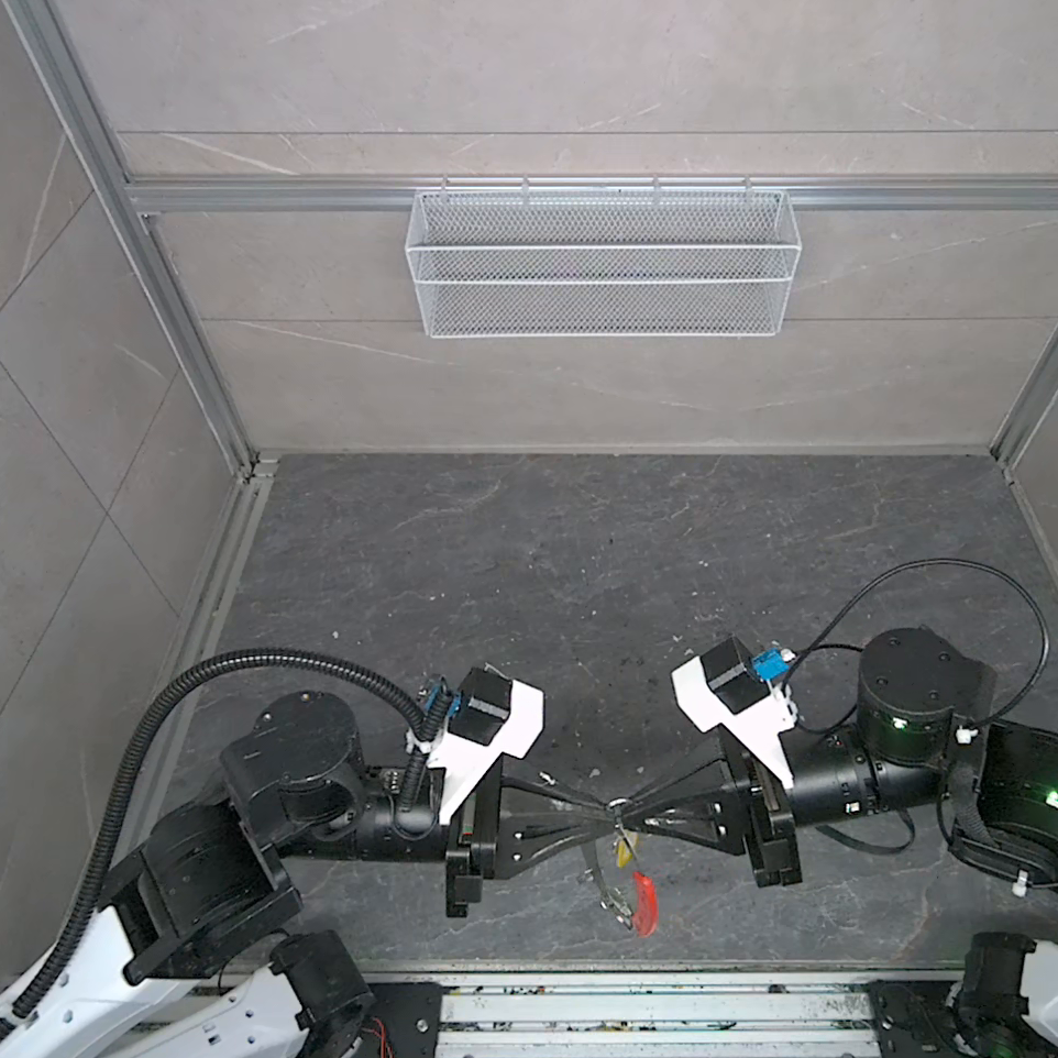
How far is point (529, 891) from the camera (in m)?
0.83
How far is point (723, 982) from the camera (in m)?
0.78
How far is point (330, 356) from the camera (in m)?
1.12
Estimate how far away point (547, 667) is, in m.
1.00
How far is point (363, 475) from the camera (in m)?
1.21
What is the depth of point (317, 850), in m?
0.48
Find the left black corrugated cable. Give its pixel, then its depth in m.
(378, 693), 0.430 m
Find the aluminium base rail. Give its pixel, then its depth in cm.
(527, 1057), 74.5 cm
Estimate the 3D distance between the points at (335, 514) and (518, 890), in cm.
58.9
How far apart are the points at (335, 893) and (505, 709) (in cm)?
52.5
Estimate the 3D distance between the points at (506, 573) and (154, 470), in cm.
46.9
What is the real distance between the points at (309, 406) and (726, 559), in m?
0.65
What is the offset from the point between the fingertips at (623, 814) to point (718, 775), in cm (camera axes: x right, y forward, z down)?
5.7, -3.0, -3.4
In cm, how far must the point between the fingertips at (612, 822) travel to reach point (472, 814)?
9.6
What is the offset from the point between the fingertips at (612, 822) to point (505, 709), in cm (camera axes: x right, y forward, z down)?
-6.1, -7.2, -8.9
